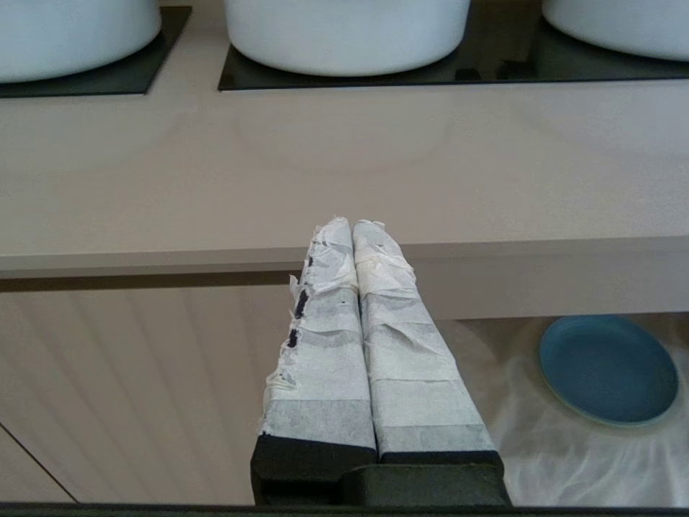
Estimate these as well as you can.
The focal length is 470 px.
Question: Is it point (2, 146) or point (424, 54) that's closer to the camera? Reply in plain English.
Answer: In this photo, of point (2, 146) and point (424, 54), the one closer to the camera is point (2, 146).

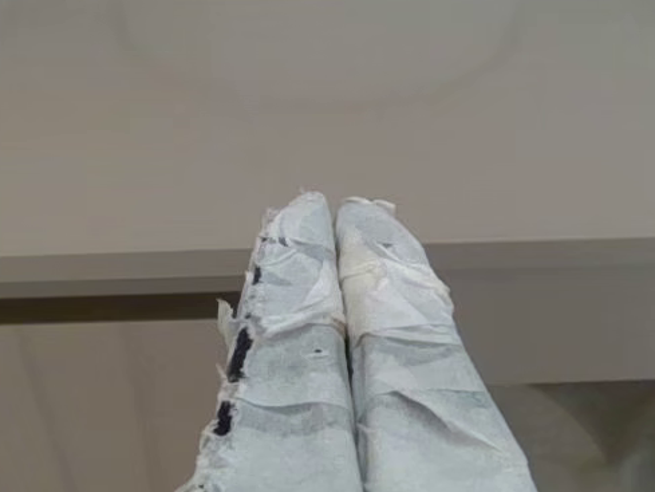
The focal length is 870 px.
Question: Is it point (381, 161) or point (421, 32) that's closer to the camera? Reply in plain English.
Answer: In this photo, of point (381, 161) and point (421, 32), the one closer to the camera is point (381, 161).

